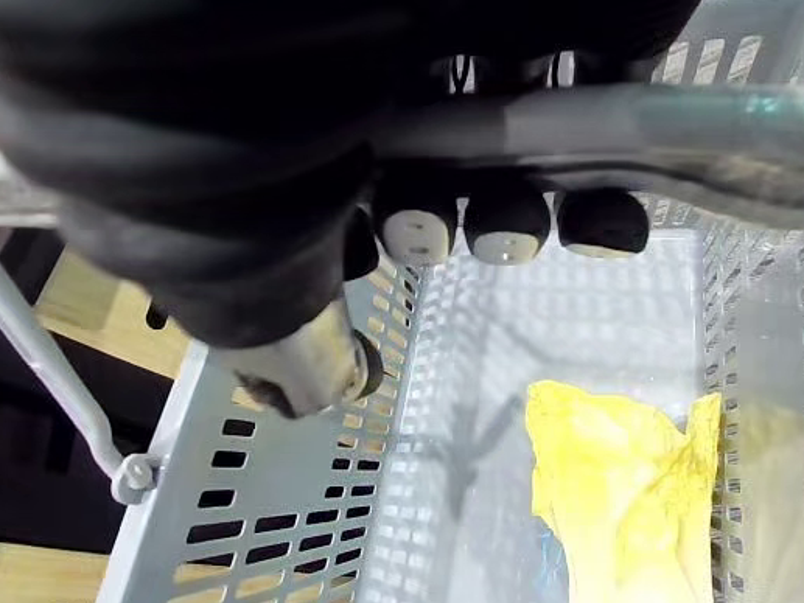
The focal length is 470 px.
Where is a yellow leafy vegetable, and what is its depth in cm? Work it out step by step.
Location: (622, 490)
Opposite edges: (531, 504), (711, 504)
Size in the image = 711 - 531 = 180 px
Real size ~ 9.4 cm
Distance from the camera = focal length * real size / size in the image = 470 * 9.4 / 180 = 24.5 cm
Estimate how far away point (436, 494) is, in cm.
31.3
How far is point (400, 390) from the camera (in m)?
0.348
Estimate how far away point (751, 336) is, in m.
0.204
